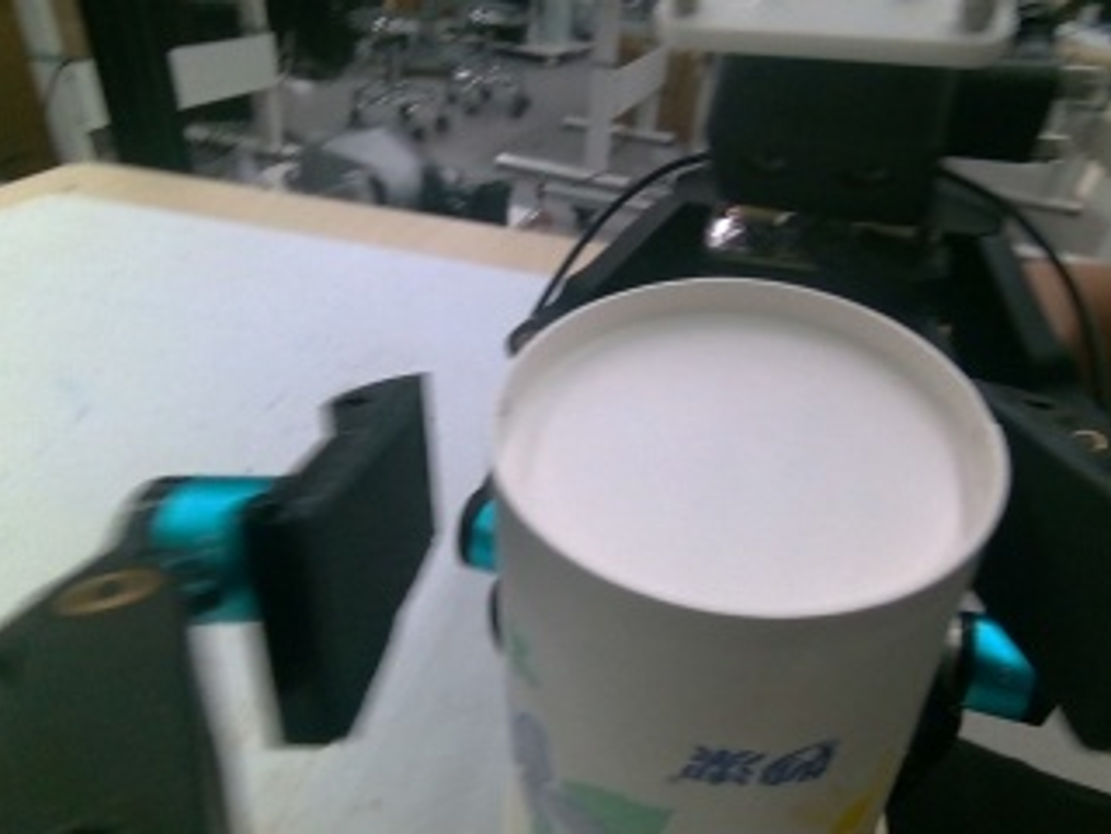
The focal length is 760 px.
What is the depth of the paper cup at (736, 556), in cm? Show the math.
True span ≈ 3.9 cm
Edge pixels: (501, 556), (973, 556)
Span in the image = 973 - 501 = 472 px
Distance = focal length × true span / span in the image = 760 × 3.9 / 472 = 6.3 cm
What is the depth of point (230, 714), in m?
0.208
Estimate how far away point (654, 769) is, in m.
0.064
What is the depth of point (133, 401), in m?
0.319
